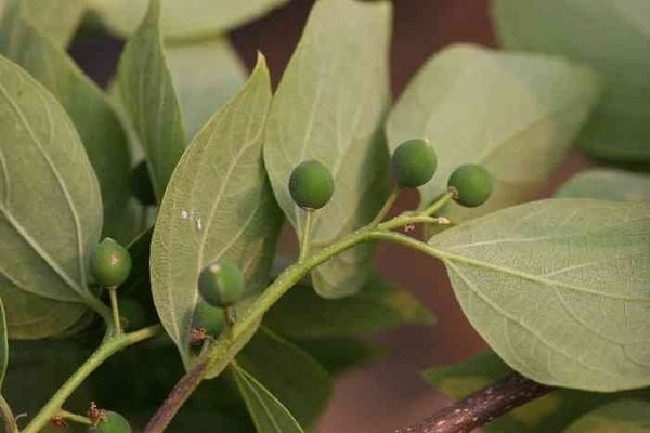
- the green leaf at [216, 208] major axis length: 0.05 m.
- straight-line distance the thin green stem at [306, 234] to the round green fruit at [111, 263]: 0.03 m.
